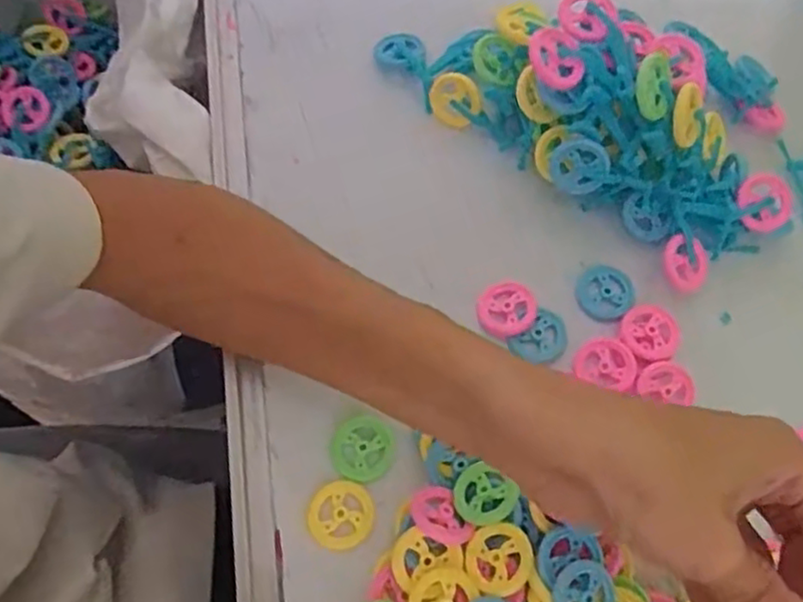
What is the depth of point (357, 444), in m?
0.316
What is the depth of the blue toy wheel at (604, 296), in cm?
35.6
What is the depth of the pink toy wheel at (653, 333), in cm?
34.4
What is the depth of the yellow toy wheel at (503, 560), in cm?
28.9
